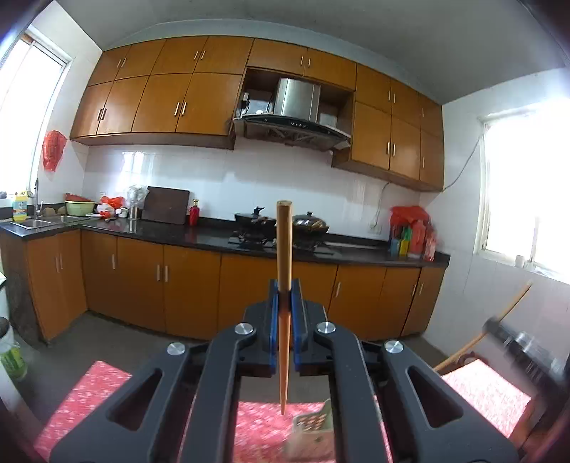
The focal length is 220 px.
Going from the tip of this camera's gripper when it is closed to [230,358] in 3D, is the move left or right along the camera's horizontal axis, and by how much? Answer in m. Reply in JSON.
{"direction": "left", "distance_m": 0.017}

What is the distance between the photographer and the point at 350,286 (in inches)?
57.90

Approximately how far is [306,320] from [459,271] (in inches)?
82.79

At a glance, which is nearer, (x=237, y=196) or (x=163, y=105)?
(x=163, y=105)

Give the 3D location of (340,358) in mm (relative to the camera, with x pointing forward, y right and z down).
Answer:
(61, 18, 41)

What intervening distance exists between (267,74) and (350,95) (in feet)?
2.373

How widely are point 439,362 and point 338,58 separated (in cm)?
278.8

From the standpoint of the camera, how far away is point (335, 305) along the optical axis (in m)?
1.475

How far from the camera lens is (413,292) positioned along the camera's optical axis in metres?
1.582

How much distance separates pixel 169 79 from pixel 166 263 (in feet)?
4.635

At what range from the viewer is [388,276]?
1.516 meters

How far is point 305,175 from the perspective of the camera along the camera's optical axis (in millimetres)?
1892

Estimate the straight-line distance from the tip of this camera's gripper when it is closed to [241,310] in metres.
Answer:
1.353

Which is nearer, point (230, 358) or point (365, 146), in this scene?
point (230, 358)

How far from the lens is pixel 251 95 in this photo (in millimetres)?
1694

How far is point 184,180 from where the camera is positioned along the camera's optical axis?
68.19 inches

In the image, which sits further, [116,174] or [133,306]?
[116,174]

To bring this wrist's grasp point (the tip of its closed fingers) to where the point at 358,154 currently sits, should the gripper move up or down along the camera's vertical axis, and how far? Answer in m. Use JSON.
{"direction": "up", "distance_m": 0.646}

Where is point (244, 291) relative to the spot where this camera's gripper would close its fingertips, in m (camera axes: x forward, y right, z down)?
(1.219, -0.255, 0.338)

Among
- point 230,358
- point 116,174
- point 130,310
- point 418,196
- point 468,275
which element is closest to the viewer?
point 230,358

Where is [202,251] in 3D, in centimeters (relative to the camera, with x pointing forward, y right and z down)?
(127.2, -49.9, 11.7)

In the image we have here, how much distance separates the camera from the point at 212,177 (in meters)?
1.769

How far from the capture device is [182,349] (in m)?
0.063

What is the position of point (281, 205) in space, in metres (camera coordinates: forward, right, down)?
(0.088, -0.001, -0.011)

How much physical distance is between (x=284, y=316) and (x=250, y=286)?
1.293 metres

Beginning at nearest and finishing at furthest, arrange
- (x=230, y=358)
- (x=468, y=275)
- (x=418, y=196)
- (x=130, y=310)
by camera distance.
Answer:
(x=230, y=358), (x=130, y=310), (x=468, y=275), (x=418, y=196)

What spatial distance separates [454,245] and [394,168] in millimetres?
921
